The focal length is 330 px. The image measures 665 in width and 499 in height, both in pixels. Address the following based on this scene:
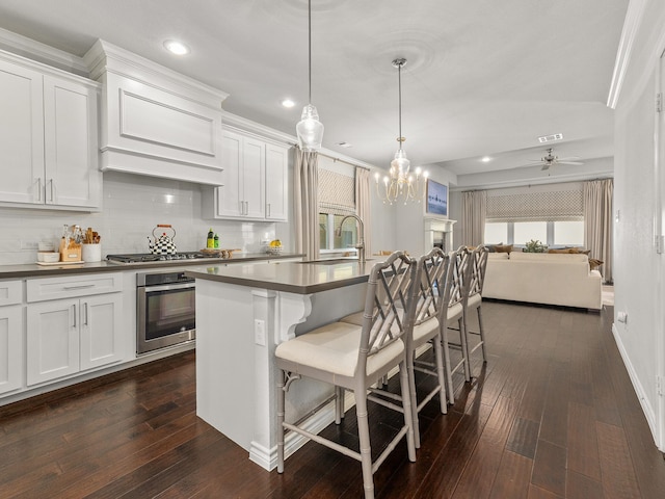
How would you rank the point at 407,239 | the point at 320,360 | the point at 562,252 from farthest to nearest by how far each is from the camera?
the point at 407,239
the point at 562,252
the point at 320,360

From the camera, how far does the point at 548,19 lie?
244 centimetres

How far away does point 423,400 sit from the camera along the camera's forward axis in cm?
207

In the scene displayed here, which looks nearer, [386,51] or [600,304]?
[386,51]

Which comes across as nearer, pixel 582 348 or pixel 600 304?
pixel 582 348

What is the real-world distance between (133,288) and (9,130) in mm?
1426

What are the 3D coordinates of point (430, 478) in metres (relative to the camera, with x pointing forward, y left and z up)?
(1.55, -0.46, -1.07)

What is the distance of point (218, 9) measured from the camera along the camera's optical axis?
230cm

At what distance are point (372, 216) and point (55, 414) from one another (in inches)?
231

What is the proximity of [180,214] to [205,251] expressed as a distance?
52 centimetres

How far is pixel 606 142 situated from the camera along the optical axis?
19.4ft

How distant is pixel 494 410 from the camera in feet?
7.15

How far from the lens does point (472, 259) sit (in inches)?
101

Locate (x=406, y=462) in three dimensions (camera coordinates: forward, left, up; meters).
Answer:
(1.66, -0.37, -1.06)

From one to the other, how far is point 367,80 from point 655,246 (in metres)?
2.66

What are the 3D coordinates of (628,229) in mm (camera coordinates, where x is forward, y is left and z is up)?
(2777, -2464, 169)

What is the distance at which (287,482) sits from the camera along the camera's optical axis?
153cm

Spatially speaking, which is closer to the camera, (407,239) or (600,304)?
(600,304)

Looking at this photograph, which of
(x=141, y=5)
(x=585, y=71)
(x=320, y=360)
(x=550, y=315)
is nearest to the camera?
(x=320, y=360)

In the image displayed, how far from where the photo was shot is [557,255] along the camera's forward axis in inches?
211

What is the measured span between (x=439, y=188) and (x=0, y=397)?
7.96 metres

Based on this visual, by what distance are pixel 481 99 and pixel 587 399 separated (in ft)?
10.3

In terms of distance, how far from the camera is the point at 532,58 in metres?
2.96
